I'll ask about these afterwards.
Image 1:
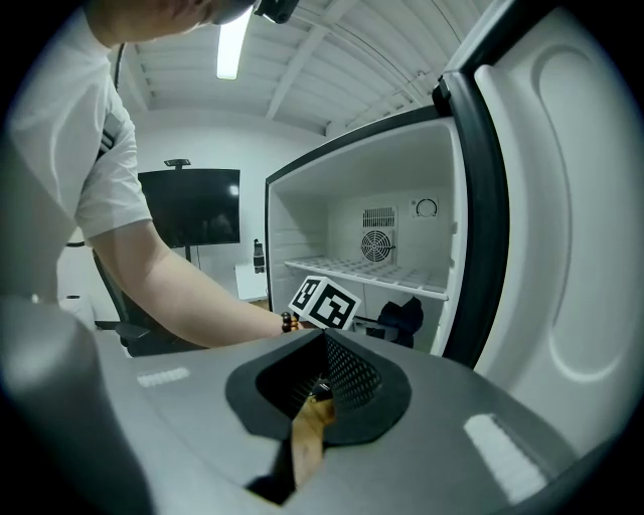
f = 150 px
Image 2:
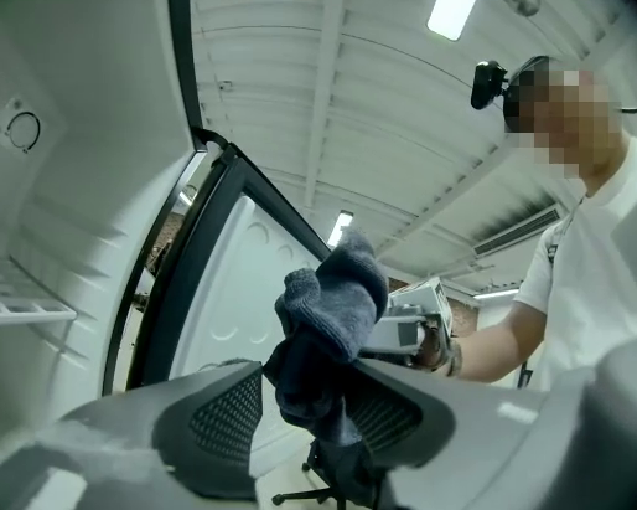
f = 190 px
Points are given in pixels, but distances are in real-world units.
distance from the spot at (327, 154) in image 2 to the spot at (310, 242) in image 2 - 222.1 cm.
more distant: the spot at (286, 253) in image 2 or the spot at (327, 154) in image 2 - The spot at (327, 154) in image 2.
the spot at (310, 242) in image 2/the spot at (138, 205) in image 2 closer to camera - The spot at (138, 205) in image 2.
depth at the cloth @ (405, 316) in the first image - 25.7 cm.
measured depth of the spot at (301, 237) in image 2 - 30.1 cm.
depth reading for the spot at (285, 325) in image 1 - 20.3 cm.
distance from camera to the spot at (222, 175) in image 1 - 117.9 cm.
